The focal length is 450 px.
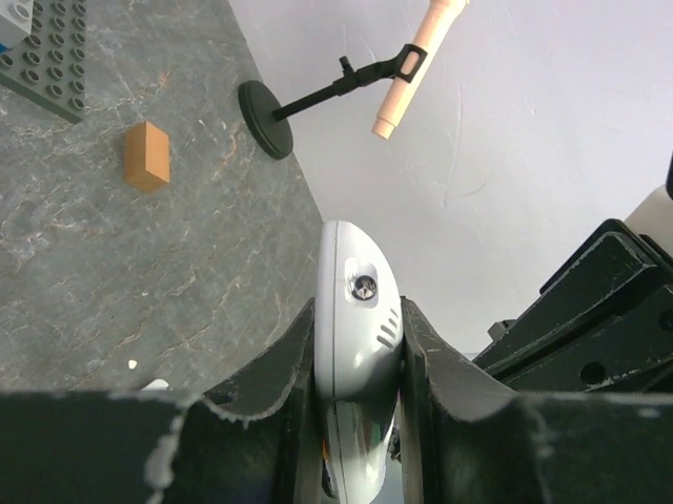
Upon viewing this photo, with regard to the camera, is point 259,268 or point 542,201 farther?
point 542,201

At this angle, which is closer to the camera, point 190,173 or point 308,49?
point 190,173

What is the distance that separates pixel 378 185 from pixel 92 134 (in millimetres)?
483

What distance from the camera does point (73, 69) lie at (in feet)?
1.13

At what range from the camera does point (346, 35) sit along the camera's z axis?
71.6cm

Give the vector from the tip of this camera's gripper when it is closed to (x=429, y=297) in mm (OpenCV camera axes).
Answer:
(157, 62, 647)

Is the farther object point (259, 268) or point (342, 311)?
point (259, 268)

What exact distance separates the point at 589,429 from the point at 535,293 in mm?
786

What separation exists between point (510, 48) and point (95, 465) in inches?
29.80

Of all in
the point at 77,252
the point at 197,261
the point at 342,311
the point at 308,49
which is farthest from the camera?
the point at 308,49

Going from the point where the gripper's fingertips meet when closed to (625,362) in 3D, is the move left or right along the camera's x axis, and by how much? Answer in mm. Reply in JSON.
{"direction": "right", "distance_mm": 97}

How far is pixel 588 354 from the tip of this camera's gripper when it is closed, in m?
0.09

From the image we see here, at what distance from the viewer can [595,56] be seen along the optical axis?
631mm

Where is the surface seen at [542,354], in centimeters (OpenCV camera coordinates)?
(8.3, 4.1, 17.6)

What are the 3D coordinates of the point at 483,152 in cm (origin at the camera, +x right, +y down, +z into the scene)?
(23.5, -15.9, 70.8)

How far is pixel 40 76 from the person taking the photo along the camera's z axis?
12.42 inches

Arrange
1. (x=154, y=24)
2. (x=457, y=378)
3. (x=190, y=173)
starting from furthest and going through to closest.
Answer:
(x=154, y=24) > (x=190, y=173) > (x=457, y=378)

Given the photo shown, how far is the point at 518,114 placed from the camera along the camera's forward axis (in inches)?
26.78

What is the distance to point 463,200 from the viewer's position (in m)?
0.73

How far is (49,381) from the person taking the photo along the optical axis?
26.6 cm

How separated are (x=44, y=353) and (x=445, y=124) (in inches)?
24.29

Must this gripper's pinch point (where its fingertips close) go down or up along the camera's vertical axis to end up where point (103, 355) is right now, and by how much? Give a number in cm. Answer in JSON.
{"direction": "down", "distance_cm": 4.7}

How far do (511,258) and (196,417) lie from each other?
2.523ft

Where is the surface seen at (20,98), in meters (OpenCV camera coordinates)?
(-0.208, -0.102, 0.312)

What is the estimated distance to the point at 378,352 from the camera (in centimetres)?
10.2

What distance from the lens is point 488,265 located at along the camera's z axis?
754 mm

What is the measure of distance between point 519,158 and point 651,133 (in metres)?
0.19
